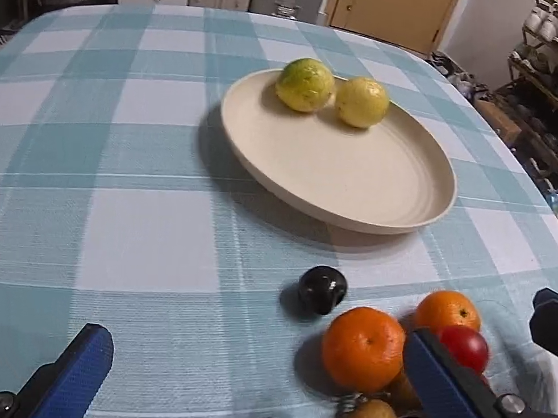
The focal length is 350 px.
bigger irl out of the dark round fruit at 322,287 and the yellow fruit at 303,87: the yellow fruit
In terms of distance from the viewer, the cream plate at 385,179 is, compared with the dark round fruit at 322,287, farther.
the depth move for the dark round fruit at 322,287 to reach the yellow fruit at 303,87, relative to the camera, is farther
